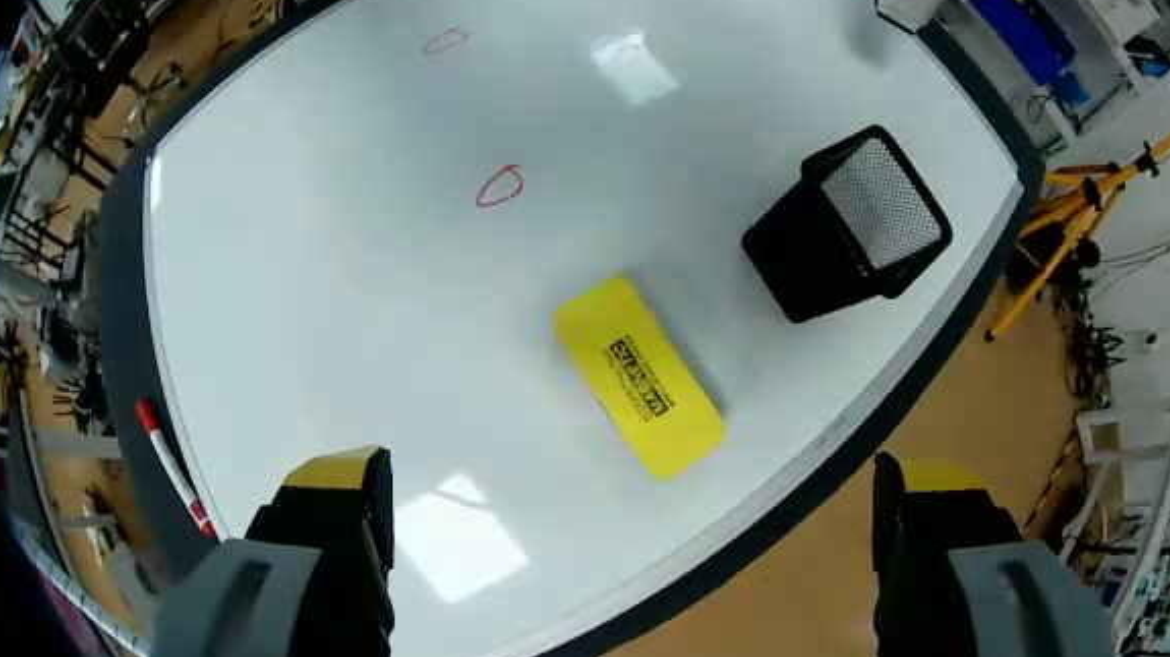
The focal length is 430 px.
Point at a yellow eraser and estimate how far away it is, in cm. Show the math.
Pixel: (625, 354)
Edge pixels: (584, 295), (695, 461)
Apparent span = sqrt((695 - 584)**2 + (461 - 295)**2) = 200 px
Real span ~ 10.8 cm
Distance from the camera = focal length * real span / apparent span = 430 * 10.8 / 200 = 23.2 cm
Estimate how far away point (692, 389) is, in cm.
22.2
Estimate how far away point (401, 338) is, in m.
0.233
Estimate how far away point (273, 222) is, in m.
0.239
